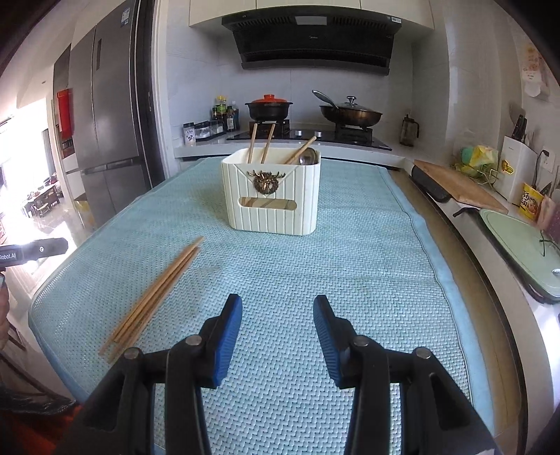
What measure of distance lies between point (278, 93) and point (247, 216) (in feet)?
3.860

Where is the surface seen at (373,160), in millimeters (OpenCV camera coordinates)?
(376, -318, 735)

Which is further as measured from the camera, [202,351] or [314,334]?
[314,334]

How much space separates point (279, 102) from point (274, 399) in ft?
3.662

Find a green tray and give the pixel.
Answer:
(525, 248)

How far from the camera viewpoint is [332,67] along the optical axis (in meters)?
0.944

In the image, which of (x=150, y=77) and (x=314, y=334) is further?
(x=150, y=77)

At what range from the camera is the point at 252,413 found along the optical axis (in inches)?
5.75

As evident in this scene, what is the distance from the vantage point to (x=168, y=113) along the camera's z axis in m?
0.775

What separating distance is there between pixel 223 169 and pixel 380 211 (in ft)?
1.078

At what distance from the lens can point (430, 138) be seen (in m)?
0.785

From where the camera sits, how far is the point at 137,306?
238 millimetres

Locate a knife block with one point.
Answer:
(518, 163)

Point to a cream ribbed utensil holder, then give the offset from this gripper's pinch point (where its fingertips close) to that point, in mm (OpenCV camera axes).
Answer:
(271, 196), offset (-9, -109, 205)

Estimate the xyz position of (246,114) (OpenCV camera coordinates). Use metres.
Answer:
(-0.197, -0.851, 1.243)

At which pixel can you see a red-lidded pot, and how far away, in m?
(269, 106), 0.908 m

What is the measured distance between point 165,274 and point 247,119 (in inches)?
51.30

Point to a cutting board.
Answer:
(458, 187)

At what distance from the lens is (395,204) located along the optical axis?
0.478m

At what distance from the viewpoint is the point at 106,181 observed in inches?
40.48

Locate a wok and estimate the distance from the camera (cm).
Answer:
(350, 114), 80.1 cm

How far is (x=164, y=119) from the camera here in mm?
763

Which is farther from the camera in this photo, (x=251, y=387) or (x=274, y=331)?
(x=274, y=331)
